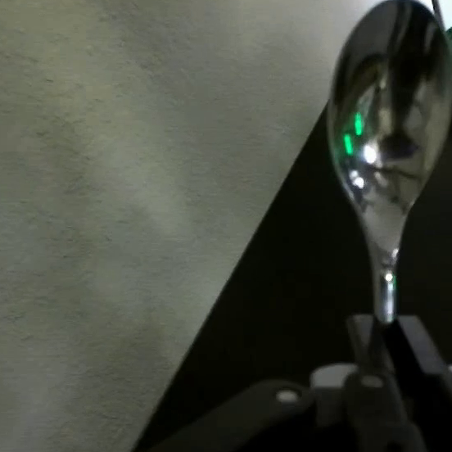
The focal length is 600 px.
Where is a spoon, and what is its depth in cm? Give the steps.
Position in the image: (390, 99)
Edge pixels: (330, 148), (433, 168)
Span in pixels = √((433 - 330)² + (168 - 148)²) = 105 px
True span ≈ 3.0 cm
Distance = focal length × true span / span in pixels = 600 × 3.0 / 105 = 17.1 cm
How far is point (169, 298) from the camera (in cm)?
44.3
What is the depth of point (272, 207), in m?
0.554
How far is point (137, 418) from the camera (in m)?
0.414
